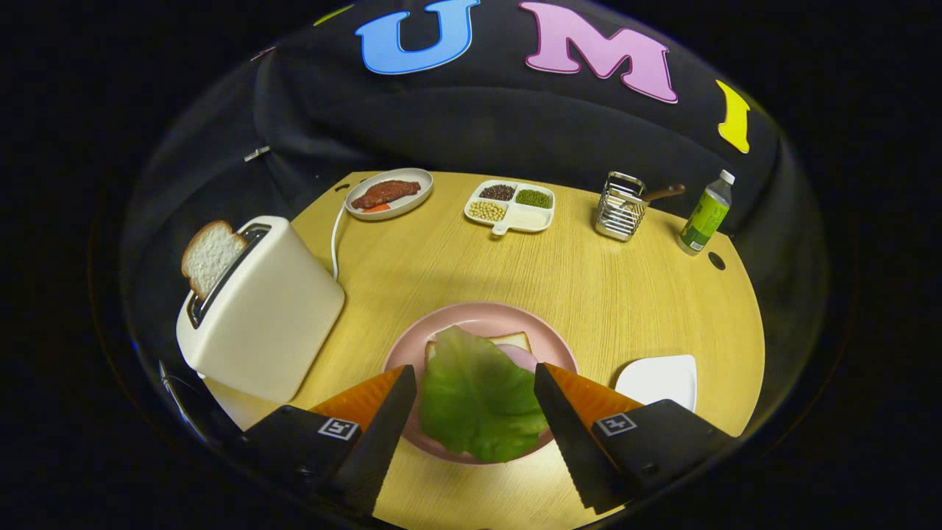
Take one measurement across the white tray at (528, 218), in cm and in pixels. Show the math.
True size ≈ 16.6 cm
Edges: (466, 202), (553, 215)
Size in the image = √((553 - 466)² + (215 - 202)²) = 88 px
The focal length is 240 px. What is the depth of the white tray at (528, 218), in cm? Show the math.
Depth = focal length × true size / size in the image = 240 × 16.6 / 88 = 45.3 cm
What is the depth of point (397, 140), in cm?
55.5
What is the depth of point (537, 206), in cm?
44.1
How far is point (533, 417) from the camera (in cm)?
17.1
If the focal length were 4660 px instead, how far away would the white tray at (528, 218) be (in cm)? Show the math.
Depth = focal length × true size / size in the image = 4660 × 16.6 / 88 = 879.0 cm
